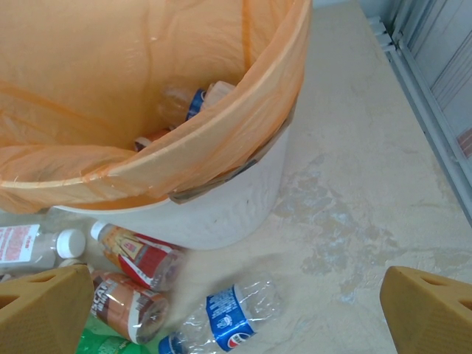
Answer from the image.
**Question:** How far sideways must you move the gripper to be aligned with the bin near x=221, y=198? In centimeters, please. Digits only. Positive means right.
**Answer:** -1.1

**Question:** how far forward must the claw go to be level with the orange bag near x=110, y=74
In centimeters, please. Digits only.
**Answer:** 29.9

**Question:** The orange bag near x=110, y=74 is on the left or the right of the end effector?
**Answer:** left

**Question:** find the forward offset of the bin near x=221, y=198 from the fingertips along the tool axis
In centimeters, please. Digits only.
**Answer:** 11.6

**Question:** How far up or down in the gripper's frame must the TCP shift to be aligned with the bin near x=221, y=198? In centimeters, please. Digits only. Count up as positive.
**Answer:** -4.0

